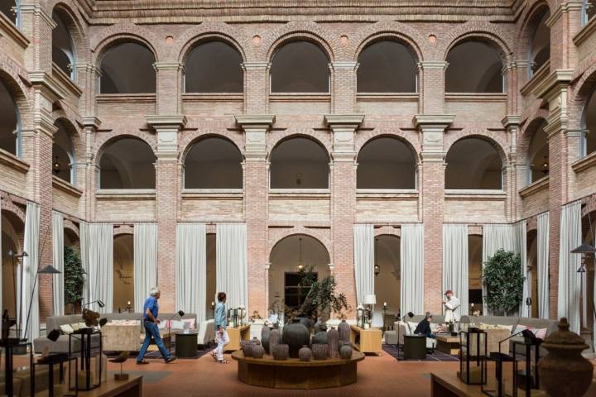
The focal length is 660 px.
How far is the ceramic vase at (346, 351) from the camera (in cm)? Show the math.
Edge pixels: (346, 343), (346, 359)
True span ≈ 26.0 cm
Apparent span = 359 − 343 = 16 px
Depth = focal length × true span / apparent span = 660 × 26.0 / 16 = 1072.5 cm
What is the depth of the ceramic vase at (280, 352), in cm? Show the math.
Edge pixels: (271, 352), (289, 352)
True span ≈ 28.9 cm
Apparent span = 289 − 271 = 18 px
Depth = focal length × true span / apparent span = 660 × 28.9 / 18 = 1059.7 cm
